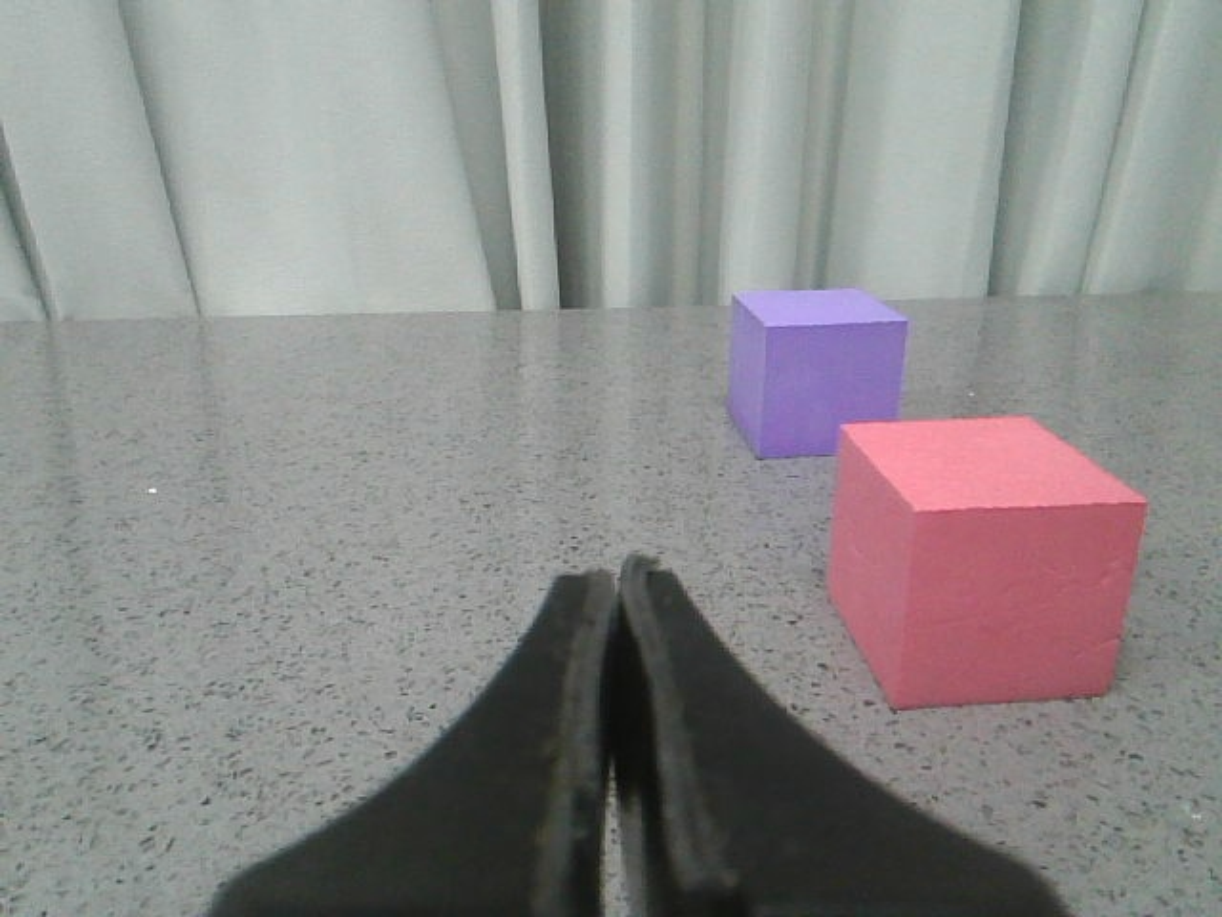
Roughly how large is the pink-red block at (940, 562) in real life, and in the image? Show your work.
Actual size ≈ 8.6 cm
Edge pixels: (828, 567), (1137, 554)
Size in pixels = √((1137 − 828)² + (567 − 554)²) = 309 px
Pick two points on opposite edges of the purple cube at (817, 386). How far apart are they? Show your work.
Actual size ≈ 7.6 cm
Edge pixels: (817, 291), (817, 453)
Size in pixels = 453 − 291 = 162 px
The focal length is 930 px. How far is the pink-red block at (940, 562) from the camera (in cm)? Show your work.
Depth = focal length × actual size / size in pixels = 930 × 8.6 / 309 = 25.9 cm
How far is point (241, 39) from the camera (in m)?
0.583
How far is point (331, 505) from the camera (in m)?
0.366
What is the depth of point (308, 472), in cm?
39.5
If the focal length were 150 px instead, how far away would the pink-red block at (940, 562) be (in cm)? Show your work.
Depth = focal length × actual size / size in pixels = 150 × 8.6 / 309 = 4.2 cm
